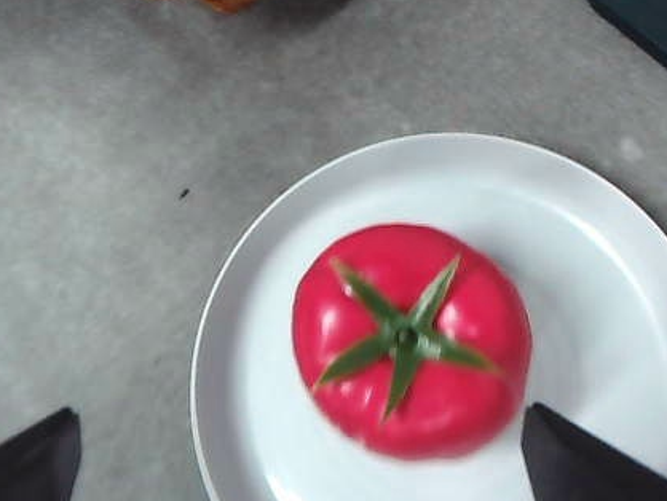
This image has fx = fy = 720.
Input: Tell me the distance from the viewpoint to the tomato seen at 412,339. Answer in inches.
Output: Approx. 8.6 inches.
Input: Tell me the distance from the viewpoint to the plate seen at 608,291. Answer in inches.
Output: Approx. 10.4 inches.
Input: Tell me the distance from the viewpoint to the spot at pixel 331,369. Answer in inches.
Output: Approx. 8.7 inches.
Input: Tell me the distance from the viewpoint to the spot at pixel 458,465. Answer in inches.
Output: Approx. 10.2 inches.
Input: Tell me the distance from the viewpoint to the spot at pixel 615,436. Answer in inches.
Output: Approx. 9.9 inches.
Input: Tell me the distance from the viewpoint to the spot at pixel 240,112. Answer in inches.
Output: Approx. 13.1 inches.
